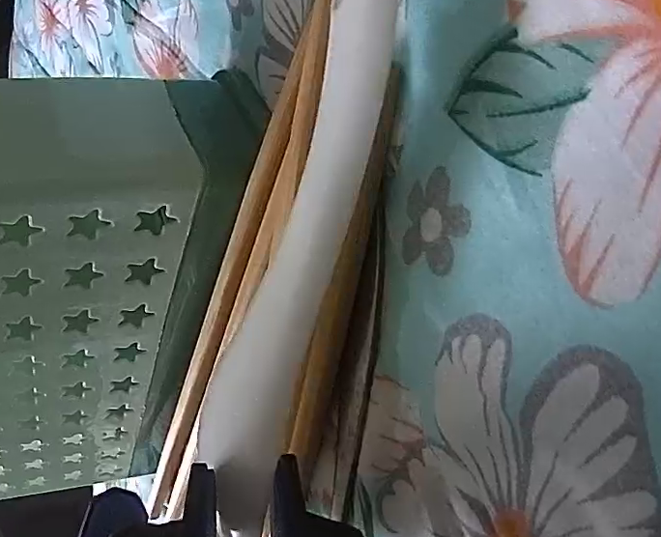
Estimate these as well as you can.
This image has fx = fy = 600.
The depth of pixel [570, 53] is 0.074 meters.
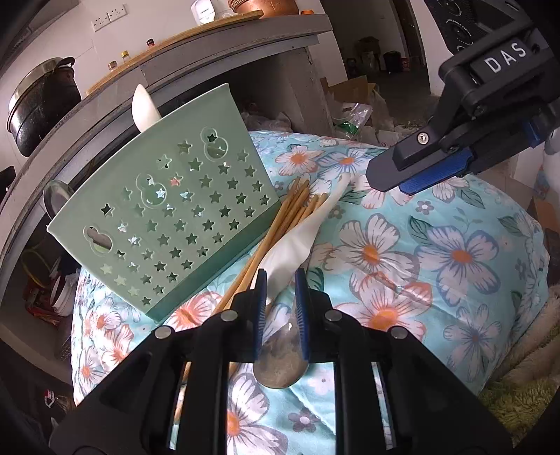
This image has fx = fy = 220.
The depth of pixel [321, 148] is 0.289 meters.
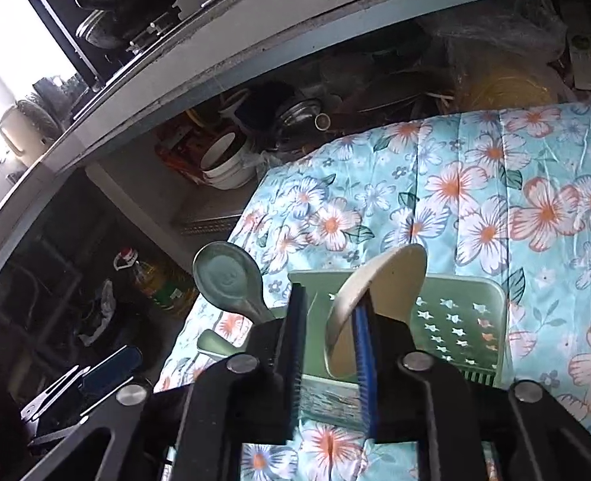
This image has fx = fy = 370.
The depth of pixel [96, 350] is 1.117 meters.
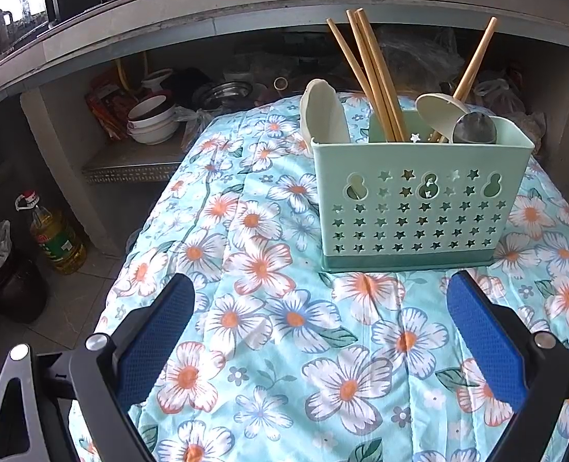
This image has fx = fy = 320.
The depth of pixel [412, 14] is 0.400 meters.
